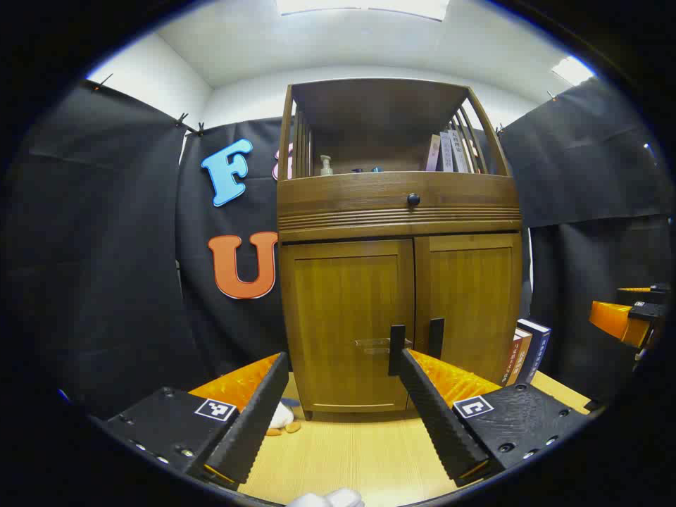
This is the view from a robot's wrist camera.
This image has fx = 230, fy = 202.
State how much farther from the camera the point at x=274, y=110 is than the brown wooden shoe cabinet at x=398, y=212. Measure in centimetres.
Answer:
~45.2 centimetres
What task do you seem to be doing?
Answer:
I seem to be reaching for the doors of a wooden cabinet, probably to open or close them.
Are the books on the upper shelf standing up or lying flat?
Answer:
The books on the upper shelf are standing up.
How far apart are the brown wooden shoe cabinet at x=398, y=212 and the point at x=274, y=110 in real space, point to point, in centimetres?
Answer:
~95.2 centimetres
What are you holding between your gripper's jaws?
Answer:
Nothing
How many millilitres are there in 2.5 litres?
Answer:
There are 2,500 millilitres in 2.5 litres.
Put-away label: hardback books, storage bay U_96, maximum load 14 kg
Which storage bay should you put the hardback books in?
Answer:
The hardback books should go in storage bay U_96.
